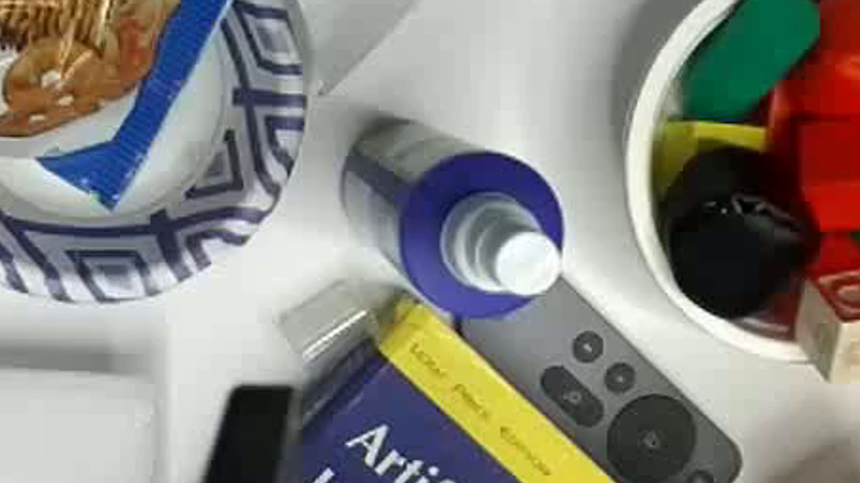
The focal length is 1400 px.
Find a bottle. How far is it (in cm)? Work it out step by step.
Location: (448, 204)
Edge pixels: (399, 268), (511, 157)
Size in pixels = √((511 - 399)² + (268 - 157)²) = 158 px
Physical size ≈ 4.8 cm
Distance from the camera = focal length · physical size / size in pixels = 1400 · 4.8 / 158 = 42.5 cm
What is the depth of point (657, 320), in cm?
57.9
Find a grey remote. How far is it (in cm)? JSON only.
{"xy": [550, 347], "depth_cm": 56.8}
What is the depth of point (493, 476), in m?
0.53
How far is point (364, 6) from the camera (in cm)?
48.6
